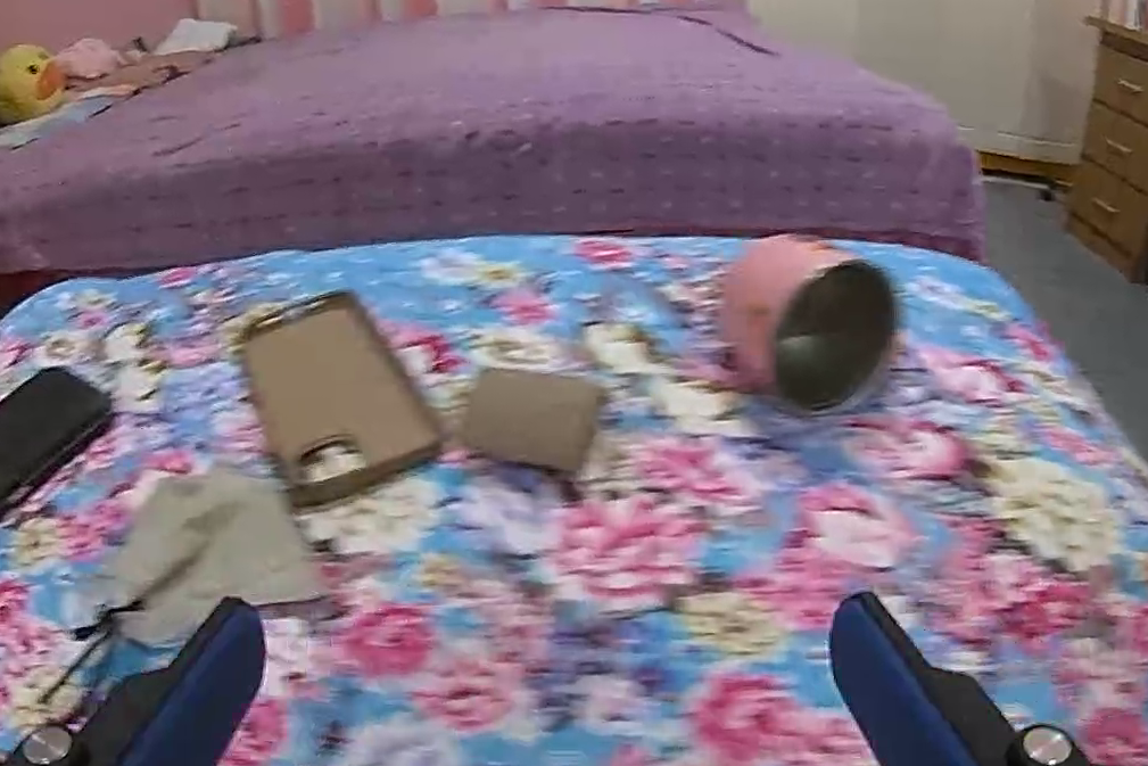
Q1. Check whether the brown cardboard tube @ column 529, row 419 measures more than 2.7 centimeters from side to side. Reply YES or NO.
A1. YES

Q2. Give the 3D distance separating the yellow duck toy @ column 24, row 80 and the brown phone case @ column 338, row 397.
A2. Straight line: 70.4 inches.

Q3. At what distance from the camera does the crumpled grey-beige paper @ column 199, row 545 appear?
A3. That's 9.4 inches.

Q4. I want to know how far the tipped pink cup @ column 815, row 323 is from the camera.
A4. Somewhere near 13.2 inches.

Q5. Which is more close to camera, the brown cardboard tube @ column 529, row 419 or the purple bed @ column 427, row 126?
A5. The brown cardboard tube is nearer.

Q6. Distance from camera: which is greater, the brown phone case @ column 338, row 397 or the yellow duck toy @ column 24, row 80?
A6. The yellow duck toy is farther.

